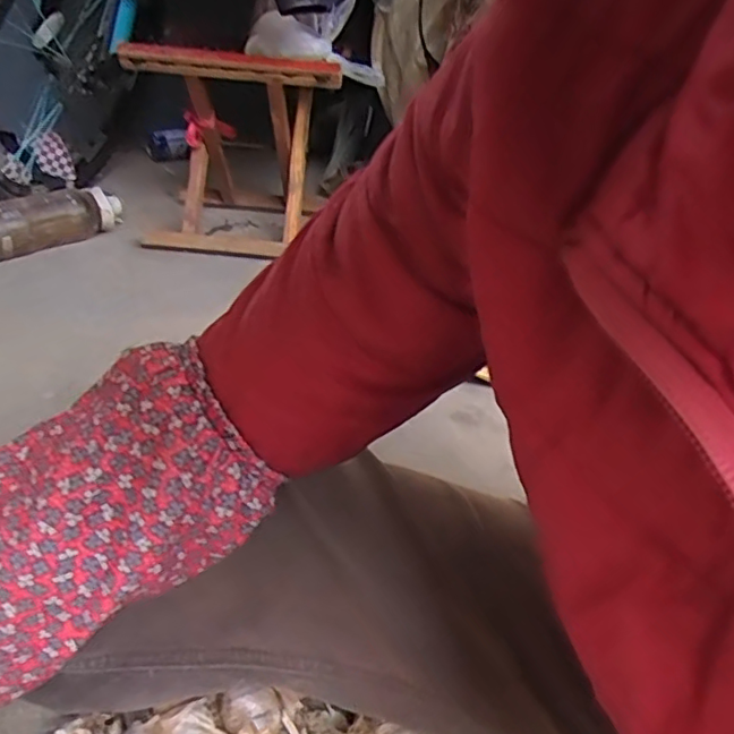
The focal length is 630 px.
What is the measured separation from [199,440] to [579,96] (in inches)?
8.96

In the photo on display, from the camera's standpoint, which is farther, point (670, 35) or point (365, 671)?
point (365, 671)

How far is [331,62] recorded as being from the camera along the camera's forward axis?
954 millimetres

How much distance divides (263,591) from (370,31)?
41.16 inches

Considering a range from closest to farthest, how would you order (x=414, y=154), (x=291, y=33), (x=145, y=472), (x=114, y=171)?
(x=414, y=154)
(x=145, y=472)
(x=291, y=33)
(x=114, y=171)

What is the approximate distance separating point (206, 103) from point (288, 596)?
2.869 feet

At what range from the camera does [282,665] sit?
0.385 metres

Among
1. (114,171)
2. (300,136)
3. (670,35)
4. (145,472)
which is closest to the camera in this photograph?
(670,35)

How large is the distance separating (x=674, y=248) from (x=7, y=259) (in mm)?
1133

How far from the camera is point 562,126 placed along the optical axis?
161 millimetres

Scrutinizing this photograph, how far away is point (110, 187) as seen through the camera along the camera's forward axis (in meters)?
1.373

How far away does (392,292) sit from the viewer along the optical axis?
24.5cm

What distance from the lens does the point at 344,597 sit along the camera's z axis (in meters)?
0.387

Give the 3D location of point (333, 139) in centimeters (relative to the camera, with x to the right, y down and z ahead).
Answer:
(-7.7, -52.0, 145.1)

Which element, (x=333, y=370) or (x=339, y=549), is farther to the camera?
(x=339, y=549)

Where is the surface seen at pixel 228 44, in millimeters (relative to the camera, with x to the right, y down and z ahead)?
(-252, -584, 1149)

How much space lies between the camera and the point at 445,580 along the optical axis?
1.319 ft

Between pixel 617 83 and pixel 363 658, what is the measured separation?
1.134 ft

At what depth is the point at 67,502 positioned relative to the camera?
12.14 inches

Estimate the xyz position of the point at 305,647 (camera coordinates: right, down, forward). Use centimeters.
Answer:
(-3.7, 16.9, 38.3)

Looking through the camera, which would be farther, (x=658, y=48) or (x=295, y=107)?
(x=295, y=107)

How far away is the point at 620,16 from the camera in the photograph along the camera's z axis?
150 mm

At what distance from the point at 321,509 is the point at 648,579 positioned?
233 mm
